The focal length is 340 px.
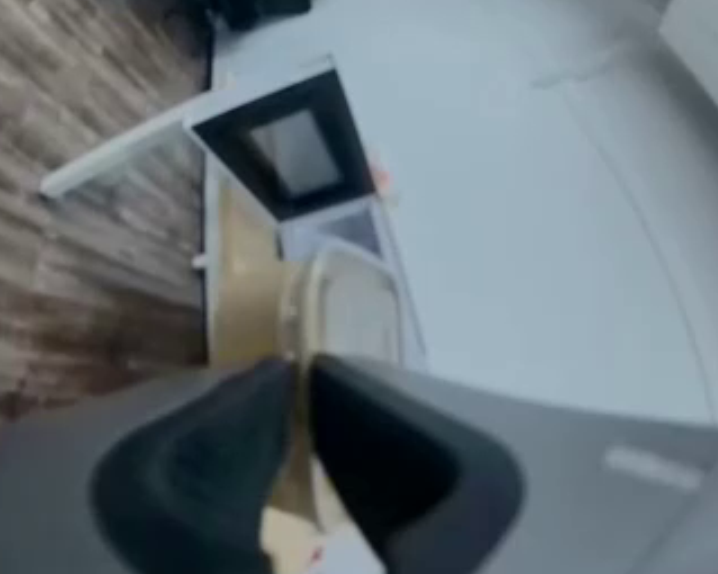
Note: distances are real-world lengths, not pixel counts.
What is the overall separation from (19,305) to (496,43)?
254.2 cm

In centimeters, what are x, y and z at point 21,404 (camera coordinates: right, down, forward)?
(-84.5, 38.1, 65.2)

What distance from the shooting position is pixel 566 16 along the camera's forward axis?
1.610 meters

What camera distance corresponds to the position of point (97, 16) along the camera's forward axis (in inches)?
36.56

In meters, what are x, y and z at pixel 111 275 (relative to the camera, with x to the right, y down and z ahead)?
(-0.886, 0.005, 1.048)

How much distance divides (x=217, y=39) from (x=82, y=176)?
2233mm

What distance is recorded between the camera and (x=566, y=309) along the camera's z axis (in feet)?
4.450

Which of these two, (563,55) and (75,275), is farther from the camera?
(563,55)

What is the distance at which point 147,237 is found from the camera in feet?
4.148

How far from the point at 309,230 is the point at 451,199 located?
1007mm

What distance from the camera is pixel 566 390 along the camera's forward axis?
1.289 m

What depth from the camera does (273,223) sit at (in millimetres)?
720

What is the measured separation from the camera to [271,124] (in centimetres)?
44.8

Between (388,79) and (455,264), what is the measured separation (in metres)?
1.150

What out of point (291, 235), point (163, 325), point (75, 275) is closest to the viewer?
point (291, 235)

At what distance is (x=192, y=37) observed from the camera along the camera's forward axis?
1816 mm

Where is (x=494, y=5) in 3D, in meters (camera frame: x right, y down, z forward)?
(1.000, -1.770, 1.724)

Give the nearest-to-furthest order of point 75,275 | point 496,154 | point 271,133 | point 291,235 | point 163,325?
1. point 271,133
2. point 291,235
3. point 75,275
4. point 163,325
5. point 496,154

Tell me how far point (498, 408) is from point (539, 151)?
178.7 cm

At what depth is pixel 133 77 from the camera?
3.969ft

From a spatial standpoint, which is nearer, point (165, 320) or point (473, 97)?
point (165, 320)

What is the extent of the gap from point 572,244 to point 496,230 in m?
0.341

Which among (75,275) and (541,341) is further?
(541,341)
